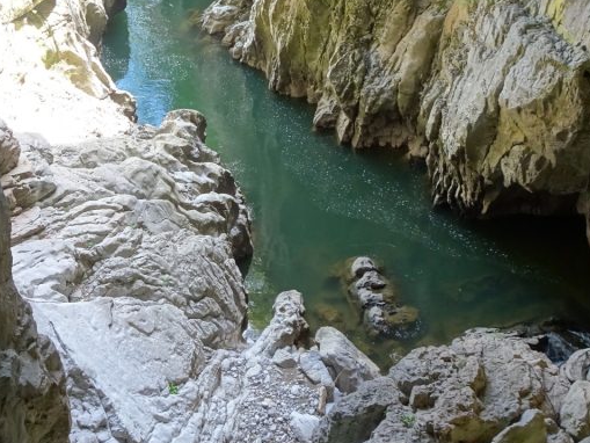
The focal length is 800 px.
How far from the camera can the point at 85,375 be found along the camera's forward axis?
29.8 ft

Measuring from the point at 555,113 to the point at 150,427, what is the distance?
7879 mm

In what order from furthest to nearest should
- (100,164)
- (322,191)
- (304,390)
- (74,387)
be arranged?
(322,191)
(100,164)
(304,390)
(74,387)

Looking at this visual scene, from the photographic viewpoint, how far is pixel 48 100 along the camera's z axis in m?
14.8

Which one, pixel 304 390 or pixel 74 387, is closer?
pixel 74 387

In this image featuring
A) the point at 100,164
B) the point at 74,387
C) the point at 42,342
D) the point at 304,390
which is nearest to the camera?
the point at 42,342

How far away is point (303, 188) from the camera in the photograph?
17.5 meters

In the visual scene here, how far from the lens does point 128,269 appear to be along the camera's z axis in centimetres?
1136

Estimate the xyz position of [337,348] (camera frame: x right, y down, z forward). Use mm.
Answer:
(551, 1691, 11221)

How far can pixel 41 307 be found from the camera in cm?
994

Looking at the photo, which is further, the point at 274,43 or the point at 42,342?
the point at 274,43

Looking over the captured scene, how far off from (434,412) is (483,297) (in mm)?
7157

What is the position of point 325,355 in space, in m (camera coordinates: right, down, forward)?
(0.38, 1.77, 11.11)

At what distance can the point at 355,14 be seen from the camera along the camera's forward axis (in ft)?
58.2

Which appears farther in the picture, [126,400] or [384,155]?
[384,155]

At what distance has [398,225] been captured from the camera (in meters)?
16.2

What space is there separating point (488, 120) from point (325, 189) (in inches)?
167

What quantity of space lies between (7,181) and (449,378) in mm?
7117

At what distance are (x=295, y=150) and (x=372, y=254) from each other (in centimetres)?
422

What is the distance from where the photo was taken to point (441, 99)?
1622cm

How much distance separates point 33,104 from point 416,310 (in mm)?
7755

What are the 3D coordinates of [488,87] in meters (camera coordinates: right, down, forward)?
(3.29, -2.32, 14.08)

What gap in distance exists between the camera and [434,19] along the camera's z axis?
53.9 feet
